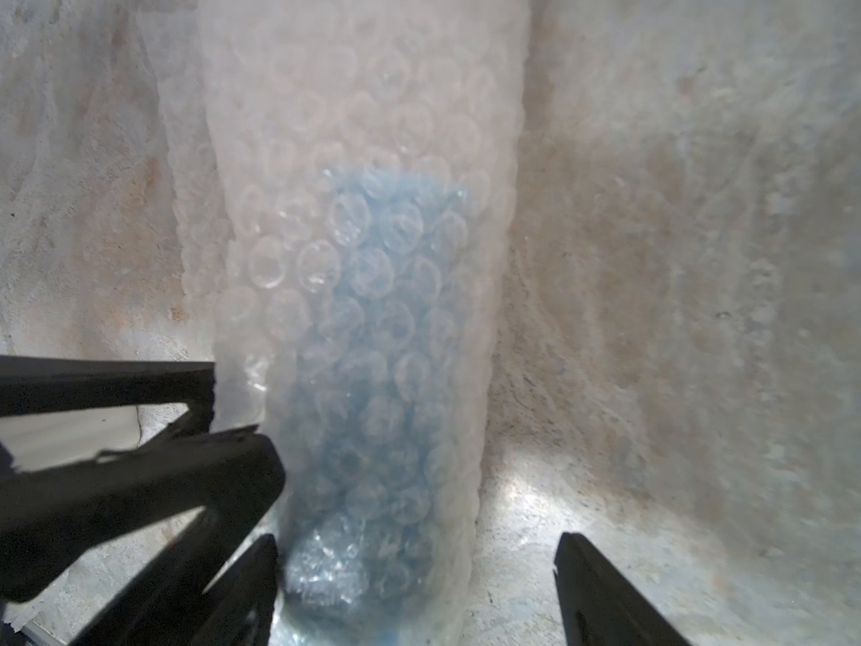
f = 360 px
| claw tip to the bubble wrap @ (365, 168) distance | 8.7 cm |
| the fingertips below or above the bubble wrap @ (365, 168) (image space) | below |
